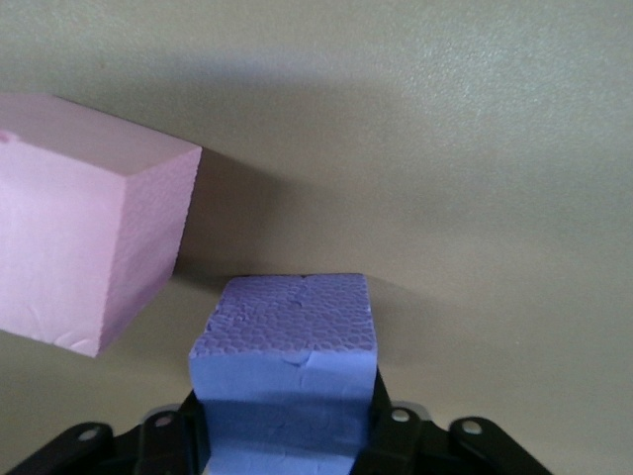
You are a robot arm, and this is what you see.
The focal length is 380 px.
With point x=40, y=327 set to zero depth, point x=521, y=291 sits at 2.1 in.
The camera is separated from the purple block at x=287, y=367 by 4.5 in.
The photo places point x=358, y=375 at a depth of 4.5 in.
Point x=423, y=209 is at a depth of 6.1 in.
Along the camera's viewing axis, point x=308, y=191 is 6.1 in out.
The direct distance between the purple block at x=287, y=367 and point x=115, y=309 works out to 2.2 in.
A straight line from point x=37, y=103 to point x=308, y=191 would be 3.9 in long.
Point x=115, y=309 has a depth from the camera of 4.6 in.
